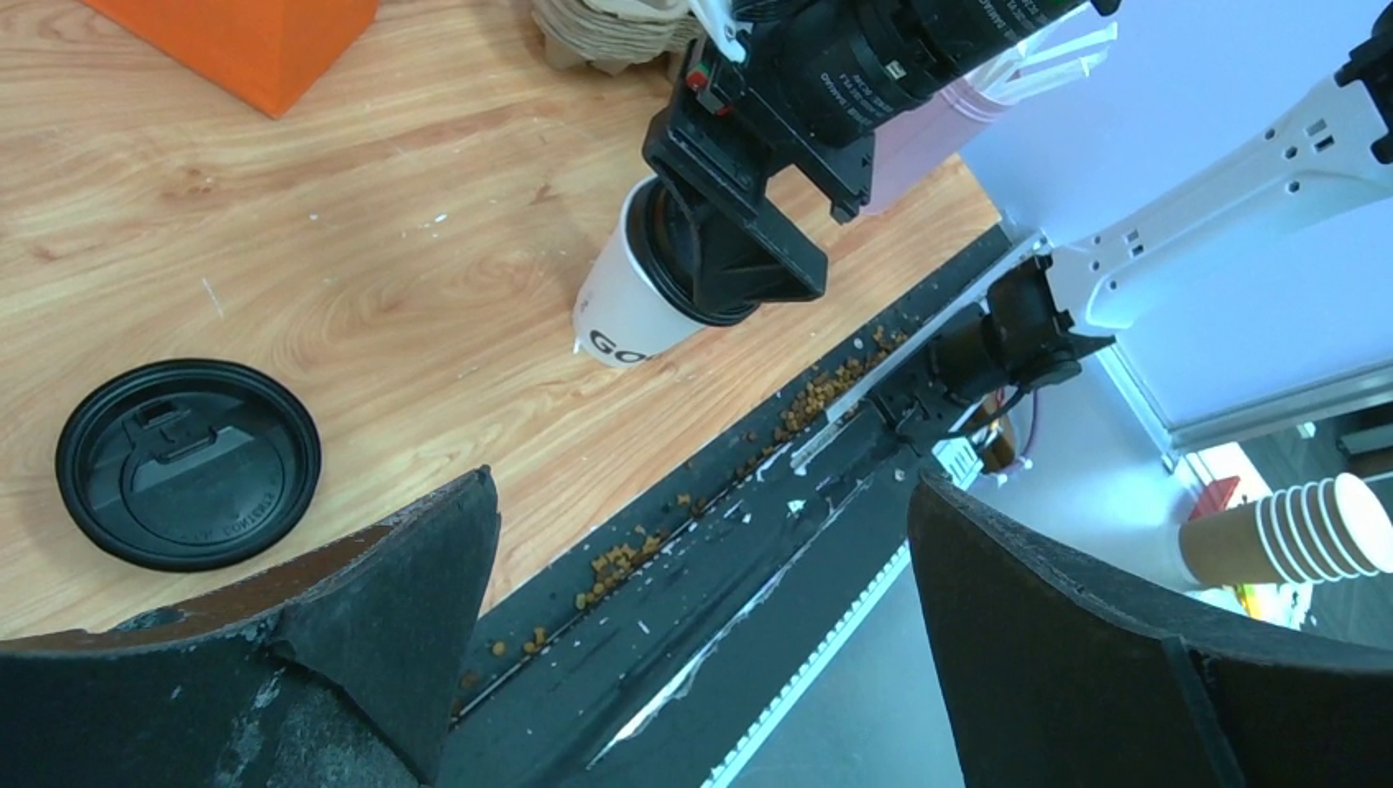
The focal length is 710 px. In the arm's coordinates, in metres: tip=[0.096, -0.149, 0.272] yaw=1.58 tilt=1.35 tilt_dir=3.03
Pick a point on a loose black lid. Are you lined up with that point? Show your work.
Loose black lid: pixel (186, 463)
Spot straight below the gripper: (445, 621)
Error right in the picture ≈ -0.123 m
Error up in the picture ≈ 0.055 m
Picture right, in the arm's axes = (cos(yaw), sin(yaw)) = (cos(1.58), sin(1.58)) = (-0.009, 1.000)
Picture up, in the arm's axes = (-sin(yaw), cos(yaw)) = (-1.000, -0.009)
Move = error right × picture right + error up × picture up = -0.123 × (-0.009, 1.000) + 0.055 × (-1.000, -0.009) = (-0.054, -0.123) m
New position = tip + move = (0.096, -0.149) + (-0.054, -0.123) = (0.042, -0.272) m
Distance to move = √((-0.054)² + (-0.123)²) = 0.134 m
Lined up (within 0.02 m)? 0.134 ≥ 0.02, so no
